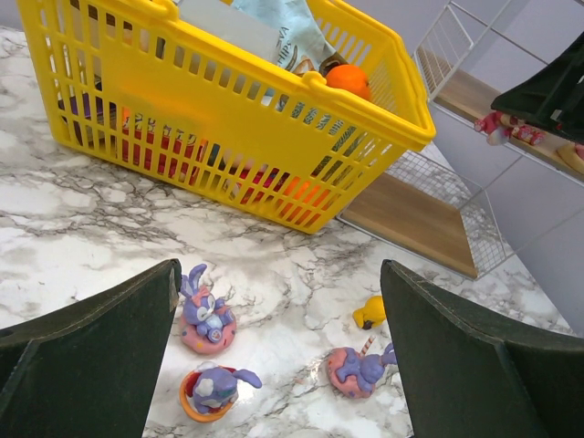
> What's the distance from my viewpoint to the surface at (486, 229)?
Depth: 82.0 centimetres.
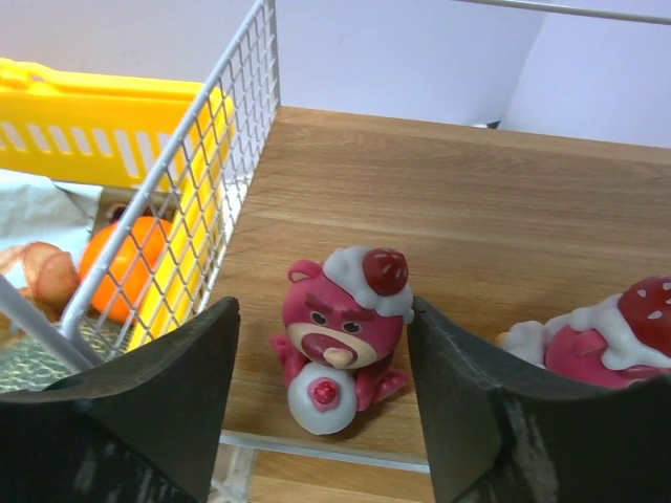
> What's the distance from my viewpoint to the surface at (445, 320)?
Depth: 11.8 centimetres.
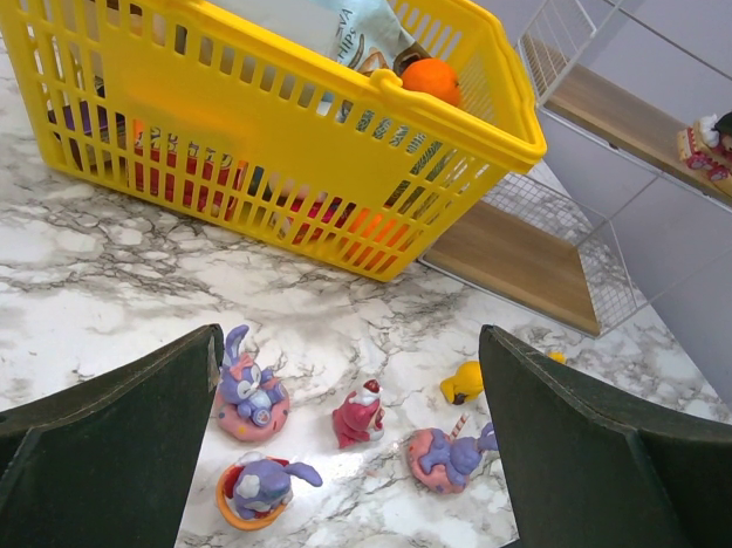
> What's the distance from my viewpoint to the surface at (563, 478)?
Depth: 8.6 centimetres.
